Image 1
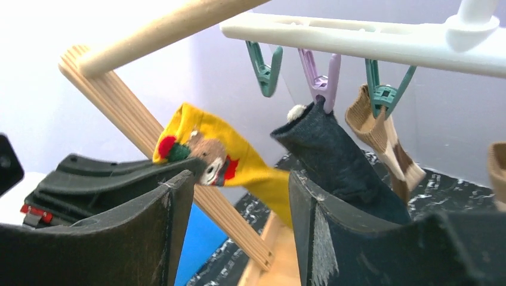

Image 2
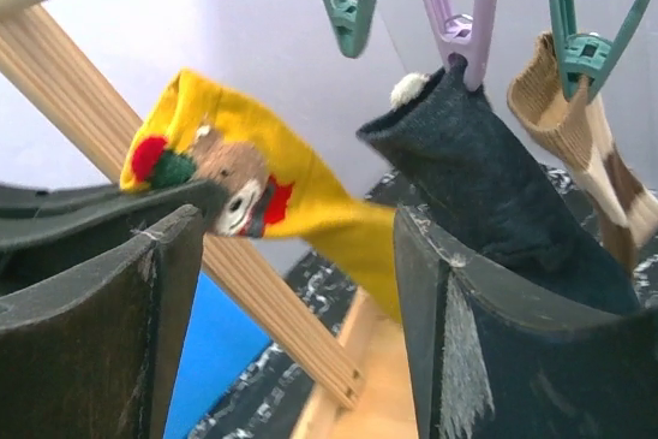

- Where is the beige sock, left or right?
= right
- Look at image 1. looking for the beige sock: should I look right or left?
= right
